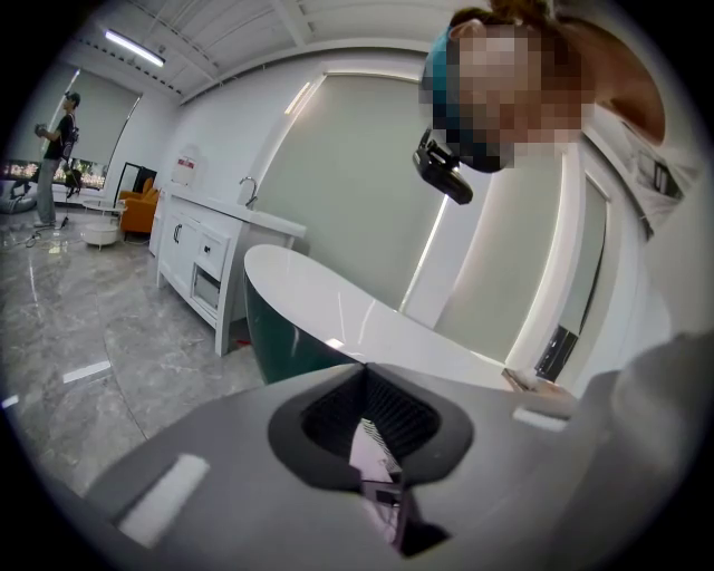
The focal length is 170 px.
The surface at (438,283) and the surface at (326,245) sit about 80.9 centimeters from each other.
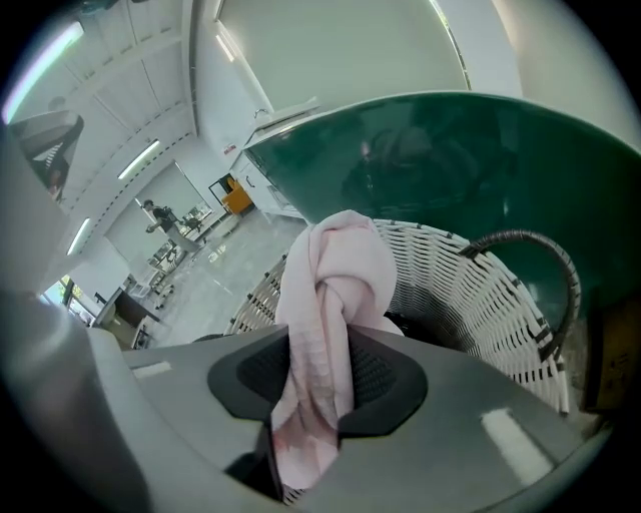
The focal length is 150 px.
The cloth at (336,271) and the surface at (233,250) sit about 195.0 centimeters from each other.
